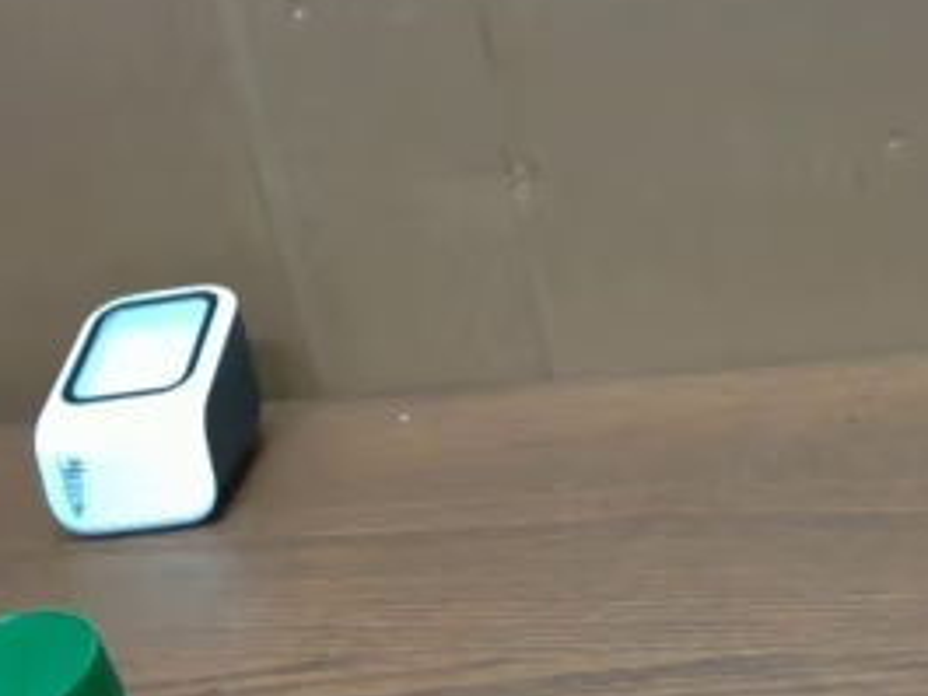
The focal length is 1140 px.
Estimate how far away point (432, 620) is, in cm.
45.7
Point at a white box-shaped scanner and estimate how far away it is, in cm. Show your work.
Location: (145, 435)
Opposite edges: (40, 422), (255, 398)
Size in the image = √((255 - 40)² + (422 - 398)²) = 216 px
True size ≈ 10.8 cm
Depth = focal length · true size / size in the image = 1140 · 10.8 / 216 = 57.0 cm
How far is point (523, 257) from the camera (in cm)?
63.0
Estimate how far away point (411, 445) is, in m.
0.61
